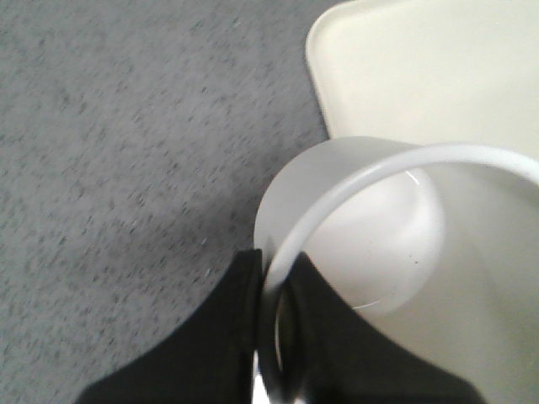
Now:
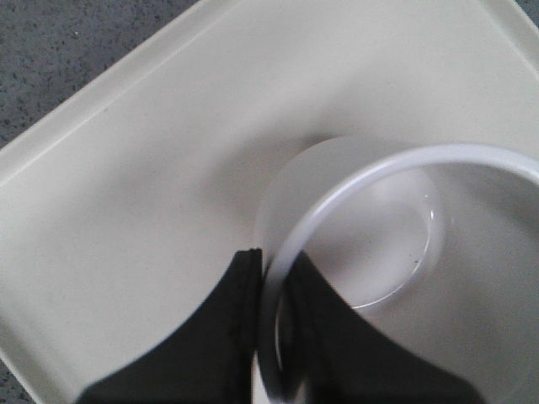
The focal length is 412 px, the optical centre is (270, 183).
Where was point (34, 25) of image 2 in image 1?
out of view
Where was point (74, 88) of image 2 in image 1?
out of view
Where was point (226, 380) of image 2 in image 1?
on the gripper
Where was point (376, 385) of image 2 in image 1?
on the gripper
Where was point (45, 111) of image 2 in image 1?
out of view
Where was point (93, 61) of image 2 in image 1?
out of view
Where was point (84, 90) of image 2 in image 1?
out of view
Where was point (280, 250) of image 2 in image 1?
moved
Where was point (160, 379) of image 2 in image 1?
on the gripper
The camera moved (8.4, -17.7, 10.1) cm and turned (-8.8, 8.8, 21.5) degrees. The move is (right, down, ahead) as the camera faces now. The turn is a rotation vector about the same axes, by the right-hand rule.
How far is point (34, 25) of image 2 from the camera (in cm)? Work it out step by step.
In image 1: out of view, so can't triangulate
Depth by eye ≈ 21.4 cm
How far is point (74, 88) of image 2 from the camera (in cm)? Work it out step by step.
In image 1: out of view, so can't triangulate
Depth by eye ≈ 21.4 cm
